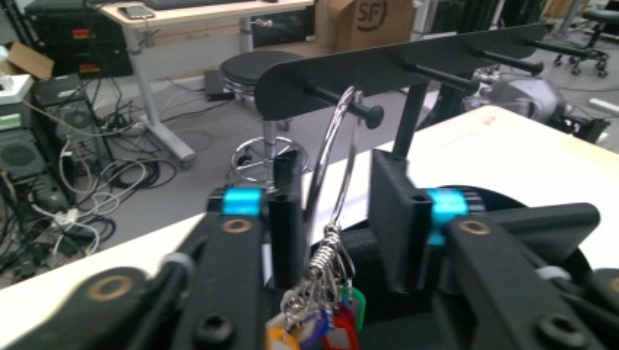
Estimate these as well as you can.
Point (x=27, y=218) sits 108.8 cm from the camera.
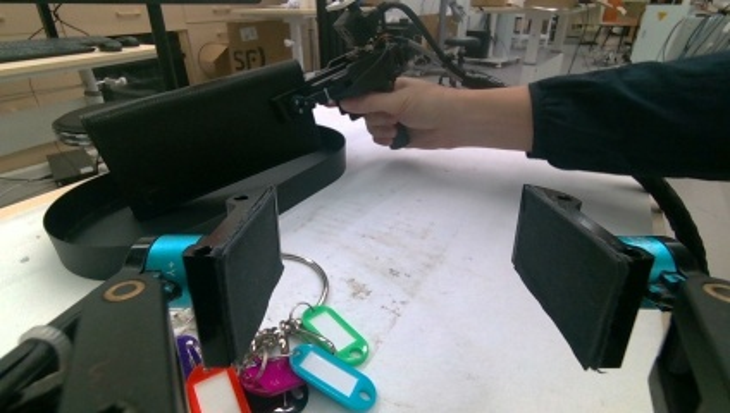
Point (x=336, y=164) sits 39.5 cm from the camera.
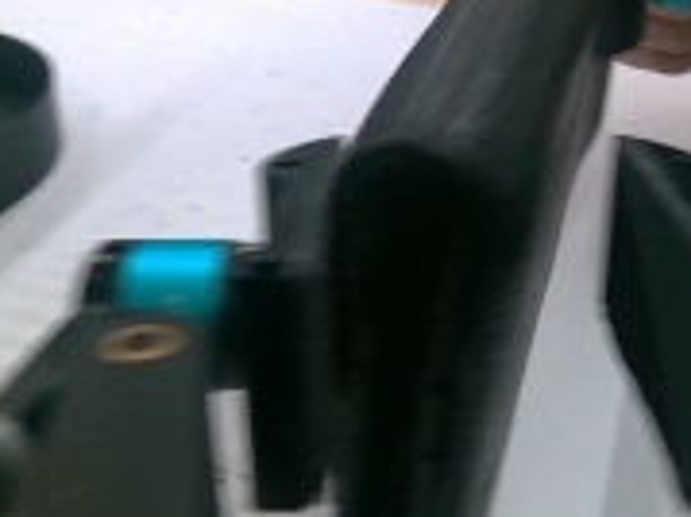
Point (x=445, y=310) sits 7.9 cm from the camera.
